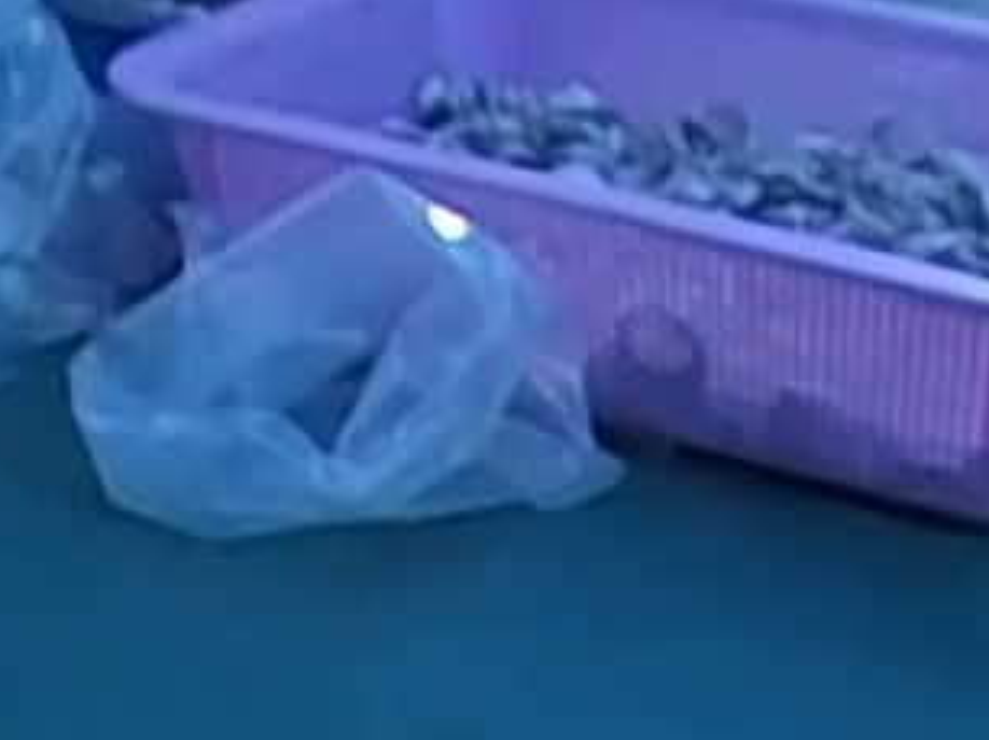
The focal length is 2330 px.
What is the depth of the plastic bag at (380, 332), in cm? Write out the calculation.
Endpoints: (69, 370), (580, 370)
Actual size: about 13.0 cm
Size in the image = 580 - 69 = 511 px
Distance from the camera = focal length * actual size / size in the image = 2330 * 13.0 / 511 = 59.3 cm
